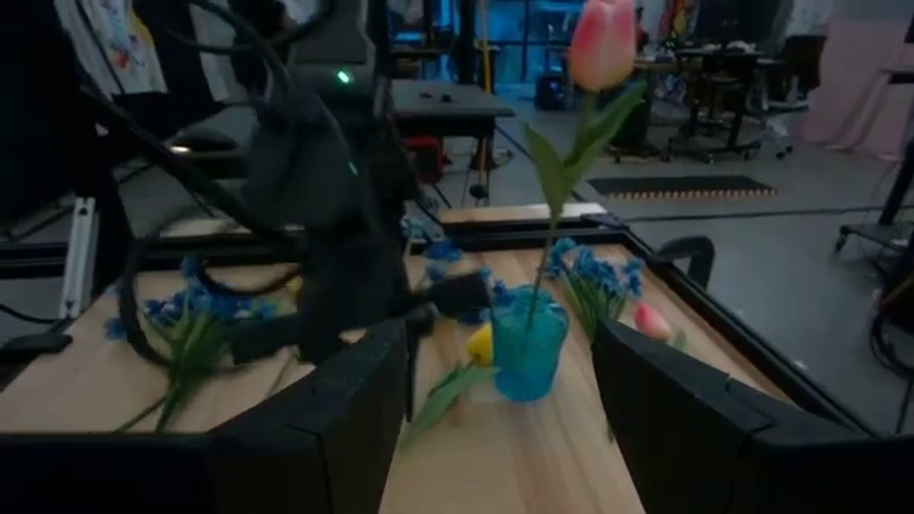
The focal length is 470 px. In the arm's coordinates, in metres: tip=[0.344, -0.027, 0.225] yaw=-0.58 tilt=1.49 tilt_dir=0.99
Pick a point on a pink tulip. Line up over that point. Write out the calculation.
Pink tulip: pixel (603, 42)
Going straight down, the gripper lands: below the image
Offset right in the image ≈ 0.058 m
Offset up in the image ≈ 0.156 m
Image right, in the arm's axes = (cos(yaw), sin(yaw)) = (cos(-0.58), sin(-0.58)) = (0.836, -0.548)
Image up, in the arm's axes = (-sin(yaw), cos(yaw)) = (0.548, 0.836)
Move = offset right * image right + offset up * image up = 0.058 * (0.836, -0.548) + 0.156 * (0.548, 0.836) = (0.134, 0.099) m
New position = tip + move = (0.344, -0.027) + (0.134, 0.099) = (0.478, 0.072) m
Distance to move = sqrt(0.134^2 + 0.099^2) = 0.167 m
Lined up already (within 0.02 m)? 0.167 >= 0.02, so no
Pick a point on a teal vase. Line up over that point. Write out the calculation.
Teal vase: pixel (527, 343)
Going straight down, the gripper lands: below the image
Offset right in the image ≈ 0.045 m
Offset up in the image ≈ 0.236 m
Image right, in the arm's axes = (cos(yaw), sin(yaw)) = (cos(-0.58), sin(-0.58)) = (0.836, -0.548)
Image up, in the arm's axes = (-sin(yaw), cos(yaw)) = (0.548, 0.836)
Move = offset right * image right + offset up * image up = 0.045 * (0.836, -0.548) + 0.236 * (0.548, 0.836) = (0.167, 0.173) m
New position = tip + move = (0.344, -0.027) + (0.167, 0.173) = (0.511, 0.146) m
Distance to move = sqrt(0.167^2 + 0.173^2) = 0.240 m
Lined up already (within 0.02 m)? 0.240 >= 0.02, so no
